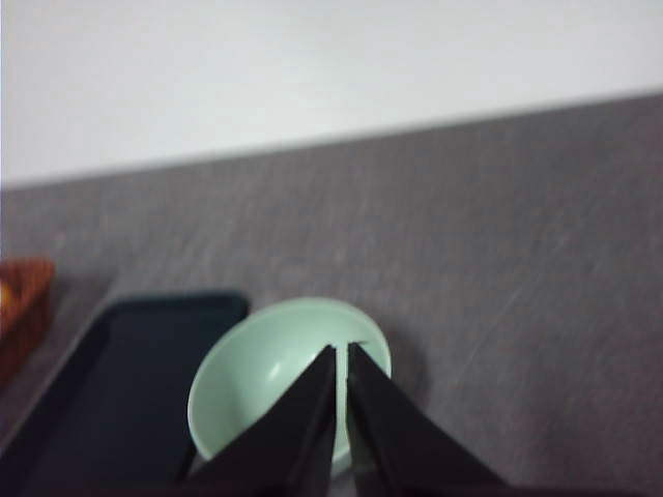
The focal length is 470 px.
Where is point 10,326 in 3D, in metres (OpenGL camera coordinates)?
(-0.293, -0.071, -0.418)

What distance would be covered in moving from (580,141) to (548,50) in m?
0.127

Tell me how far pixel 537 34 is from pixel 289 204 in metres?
0.369

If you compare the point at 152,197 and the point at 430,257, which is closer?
the point at 430,257

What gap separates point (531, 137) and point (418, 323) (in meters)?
0.329

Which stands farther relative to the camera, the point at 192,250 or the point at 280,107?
the point at 280,107

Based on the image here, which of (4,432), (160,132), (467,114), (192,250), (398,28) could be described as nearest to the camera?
(4,432)

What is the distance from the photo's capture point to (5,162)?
0.812 meters

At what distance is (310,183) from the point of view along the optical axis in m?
0.618

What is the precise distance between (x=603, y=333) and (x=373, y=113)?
437 millimetres

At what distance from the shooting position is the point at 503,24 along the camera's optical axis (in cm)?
57.4

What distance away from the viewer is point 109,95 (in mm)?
707

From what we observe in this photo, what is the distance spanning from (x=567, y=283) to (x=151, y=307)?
1.291 ft

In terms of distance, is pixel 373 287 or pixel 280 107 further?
pixel 280 107

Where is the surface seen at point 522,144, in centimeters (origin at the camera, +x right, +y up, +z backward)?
(22.4, 12.7, -57.9)

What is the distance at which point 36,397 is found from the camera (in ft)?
1.377

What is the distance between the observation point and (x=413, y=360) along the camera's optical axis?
36.7cm

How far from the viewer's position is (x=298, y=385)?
0.100 m

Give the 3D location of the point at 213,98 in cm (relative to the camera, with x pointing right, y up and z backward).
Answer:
(-18.6, 21.8, -69.0)

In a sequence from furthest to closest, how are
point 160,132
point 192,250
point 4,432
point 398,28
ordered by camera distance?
point 160,132
point 398,28
point 192,250
point 4,432

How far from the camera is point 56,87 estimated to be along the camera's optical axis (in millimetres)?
707

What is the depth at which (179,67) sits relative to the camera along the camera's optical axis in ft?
2.180

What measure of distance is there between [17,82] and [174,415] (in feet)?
2.049
